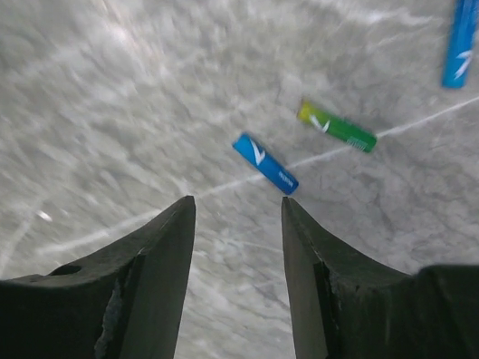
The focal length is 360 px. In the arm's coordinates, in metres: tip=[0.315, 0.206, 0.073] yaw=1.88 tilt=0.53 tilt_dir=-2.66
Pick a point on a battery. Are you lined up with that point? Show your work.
Battery: pixel (468, 0)
Going straight down, the gripper lands at: (248, 165)
Offset right in the image ≈ 0.099 m
Offset up in the image ≈ 0.082 m
Image right, in the arm's axes = (cos(yaw), sin(yaw)) = (cos(1.88), sin(1.88)) = (-0.304, 0.953)
Image up, in the arm's axes = (-sin(yaw), cos(yaw)) = (-0.953, -0.304)
Move = offset right × image right + offset up × image up = 0.099 × (-0.304, 0.953) + 0.082 × (-0.953, -0.304) = (-0.108, 0.069) m
New position = tip + move = (0.315, 0.206) + (-0.108, 0.069) = (0.207, 0.275) m
Length of the move = √((-0.108)² + 0.069²) = 0.128 m
Lined up (within 0.02 m)? 0.128 ≥ 0.02, so no
